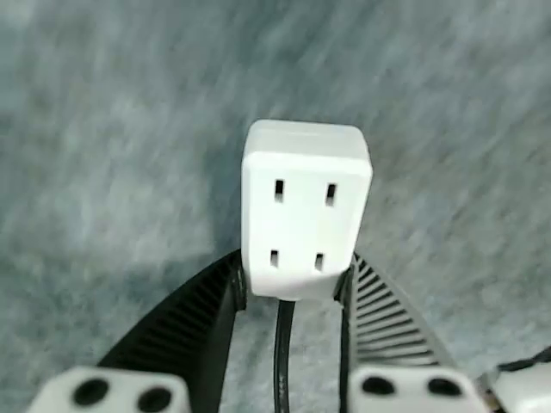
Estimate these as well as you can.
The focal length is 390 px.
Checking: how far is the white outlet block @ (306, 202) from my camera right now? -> The camera is 97 millimeters from the white outlet block @ (306, 202).
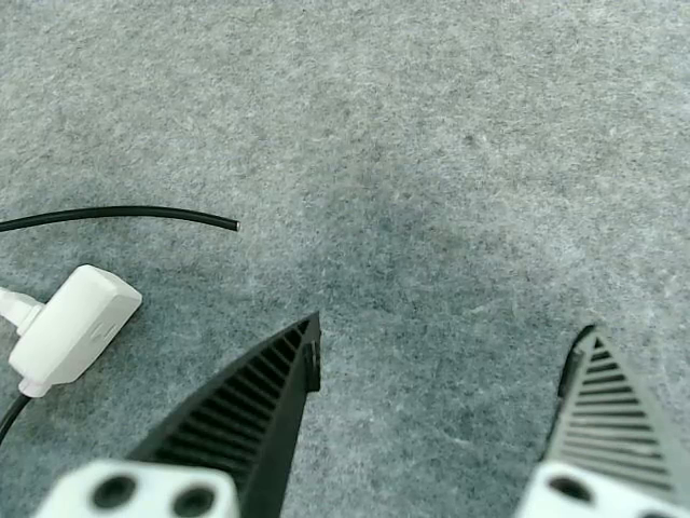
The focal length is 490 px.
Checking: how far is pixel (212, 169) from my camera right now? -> The camera is 250 millimeters from pixel (212, 169).
